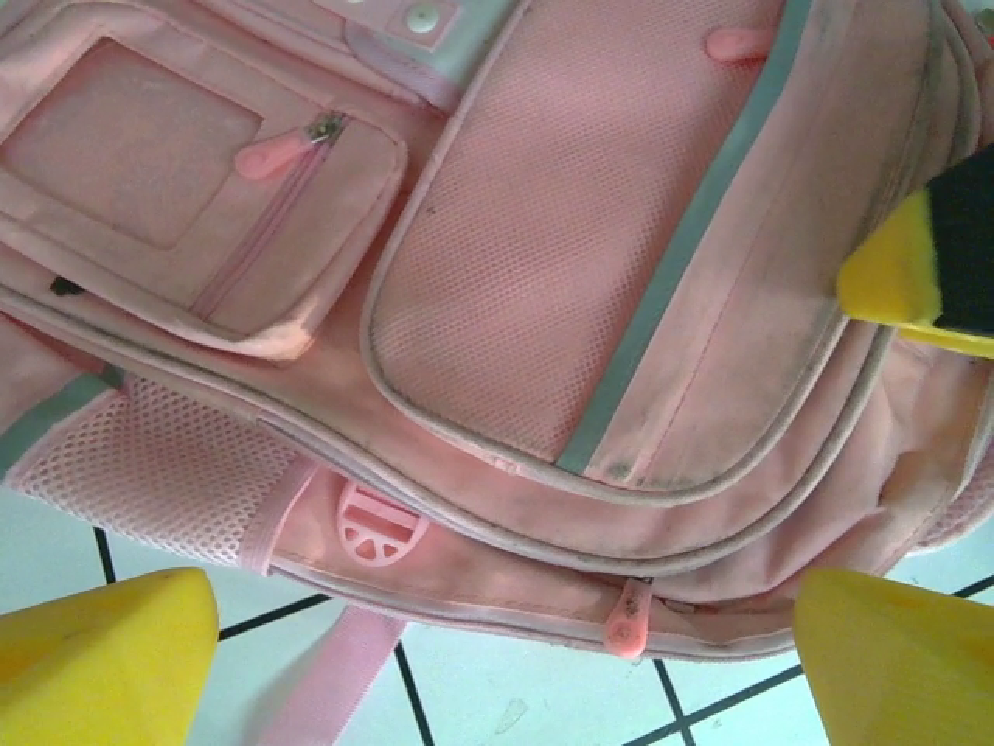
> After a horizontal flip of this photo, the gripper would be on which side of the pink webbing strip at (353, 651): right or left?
Left
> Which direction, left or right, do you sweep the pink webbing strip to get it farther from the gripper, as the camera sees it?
Left
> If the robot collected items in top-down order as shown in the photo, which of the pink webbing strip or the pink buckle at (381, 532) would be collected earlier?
The pink buckle
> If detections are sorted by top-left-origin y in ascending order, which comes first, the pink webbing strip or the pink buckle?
The pink buckle
